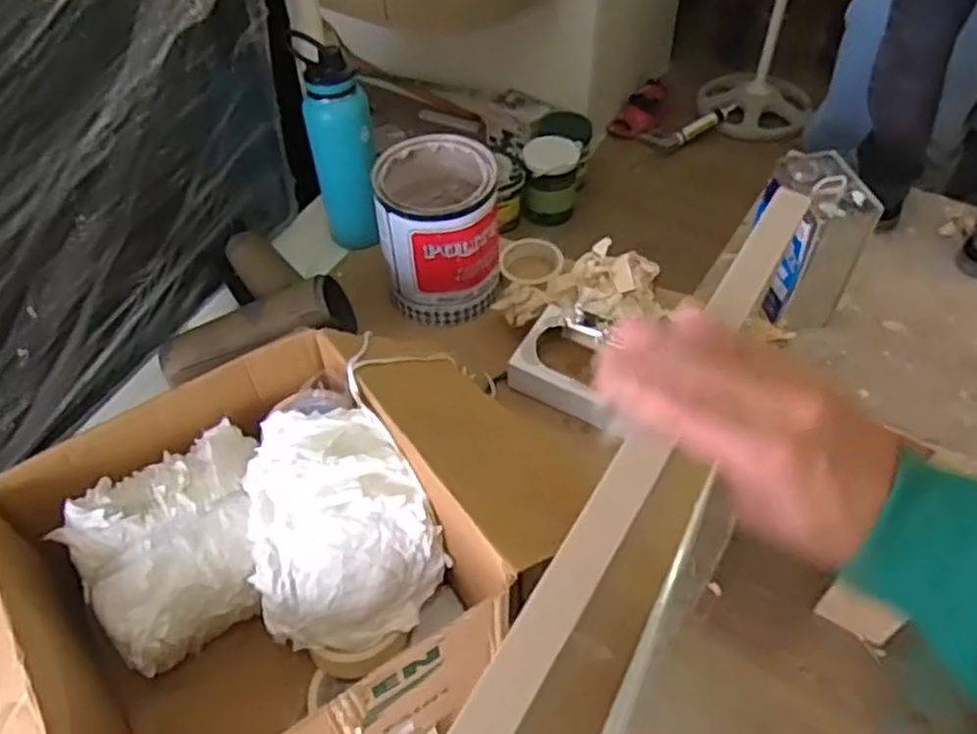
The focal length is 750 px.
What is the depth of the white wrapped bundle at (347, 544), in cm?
72.0
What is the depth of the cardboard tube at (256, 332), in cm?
95.8
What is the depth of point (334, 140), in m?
1.02
